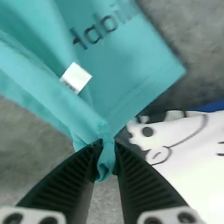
Prompt: Need depth of the white shirt at [212, 149] from the camera.
Response: About 20.2 centimeters from the camera.

Prompt: how far away is the surface at [68, 183] from the white shirt at [212, 149]
Response: I get 15.9 centimeters.

Prompt: Please tell me whether the surface at [104, 157] or the surface at [217, 76] is farther from the camera.
Response: The surface at [217, 76] is deeper.

Prompt: Checking: how far is the surface at [108, 13] from my camera right now?
Response: Around 17.7 centimeters.

Prompt: Which is closer: the surface at [137, 79], the surface at [68, 183]?
Response: The surface at [68, 183] is the nearer one.

Prompt: Distance of the surface at [208, 88] from camera < 48 centimeters?
Response: Yes

Prompt: What's the z-distance of the surface at [183, 77] from the camera?
Response: The surface at [183, 77] sits about 20.4 centimeters away.

